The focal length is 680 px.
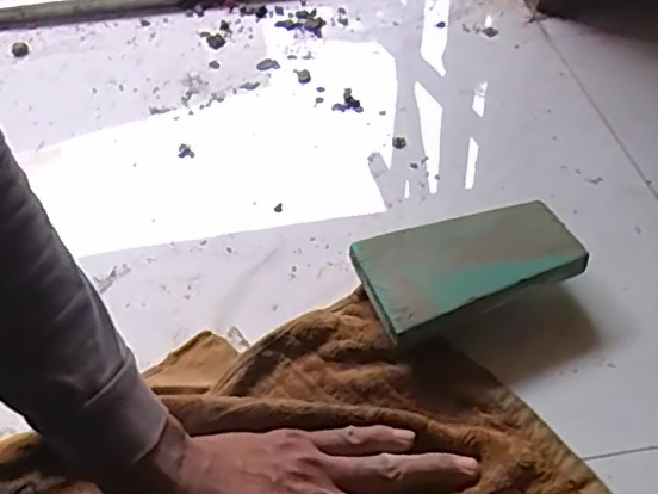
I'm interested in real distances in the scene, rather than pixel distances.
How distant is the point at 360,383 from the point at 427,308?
6.6cm

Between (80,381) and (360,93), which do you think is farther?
(360,93)

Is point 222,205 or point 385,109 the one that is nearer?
point 222,205

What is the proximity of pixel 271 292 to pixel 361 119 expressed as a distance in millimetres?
221

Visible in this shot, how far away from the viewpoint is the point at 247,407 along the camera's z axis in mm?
415

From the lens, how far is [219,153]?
611 millimetres

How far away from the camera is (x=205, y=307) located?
498 mm

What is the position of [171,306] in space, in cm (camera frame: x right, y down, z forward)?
(-11.7, 4.4, 50.5)

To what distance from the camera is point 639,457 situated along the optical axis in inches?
16.71

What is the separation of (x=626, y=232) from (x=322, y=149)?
267mm

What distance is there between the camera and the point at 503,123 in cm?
71.5

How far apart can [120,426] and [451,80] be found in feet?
1.761

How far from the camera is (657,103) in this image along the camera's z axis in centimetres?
70.5

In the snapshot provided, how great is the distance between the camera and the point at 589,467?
0.408 m

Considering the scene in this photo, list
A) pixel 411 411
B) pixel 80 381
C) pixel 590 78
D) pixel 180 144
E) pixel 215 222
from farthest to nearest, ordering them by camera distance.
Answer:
1. pixel 590 78
2. pixel 180 144
3. pixel 215 222
4. pixel 411 411
5. pixel 80 381

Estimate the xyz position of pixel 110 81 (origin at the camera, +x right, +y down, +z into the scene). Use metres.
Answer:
(-0.222, -0.167, 0.689)

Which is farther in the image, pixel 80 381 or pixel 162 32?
pixel 162 32

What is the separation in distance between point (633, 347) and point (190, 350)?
0.307 metres

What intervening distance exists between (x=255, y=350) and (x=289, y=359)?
2.5cm

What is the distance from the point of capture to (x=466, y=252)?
1.577 feet

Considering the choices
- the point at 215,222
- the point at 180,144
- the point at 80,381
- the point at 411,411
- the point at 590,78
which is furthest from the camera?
the point at 590,78

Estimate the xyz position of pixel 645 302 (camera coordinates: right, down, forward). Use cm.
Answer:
(23.0, 4.0, 49.5)

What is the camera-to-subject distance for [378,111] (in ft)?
2.099
